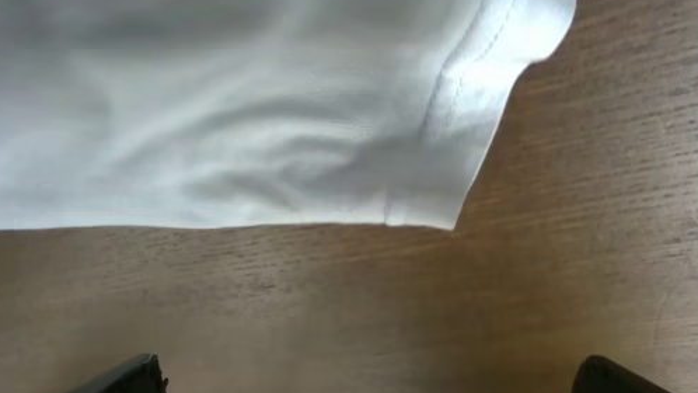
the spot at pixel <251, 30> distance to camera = 134 millimetres
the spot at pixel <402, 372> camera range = 205 millimetres
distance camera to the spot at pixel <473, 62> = 123 millimetres
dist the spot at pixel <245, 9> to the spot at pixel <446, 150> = 71 millimetres
